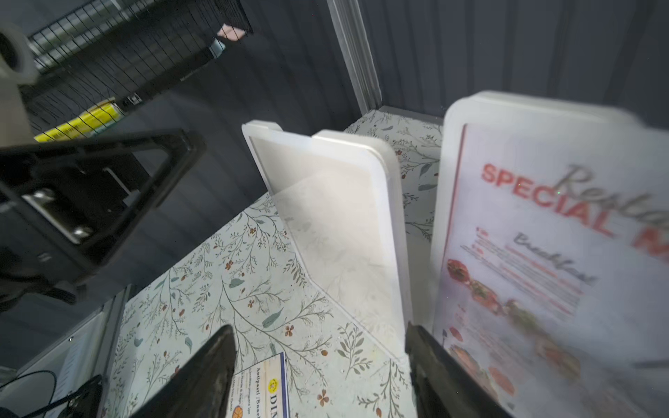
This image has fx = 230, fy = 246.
Pointing the fingers straight at the lavender menu at <543, 253> calls for a shift of 9.0 centimetres to the right and 2.8 centimetres up.
Along the gripper's pointing direction, the lavender menu at <543, 253> lies ahead of the fingertips by 1.6 centimetres.
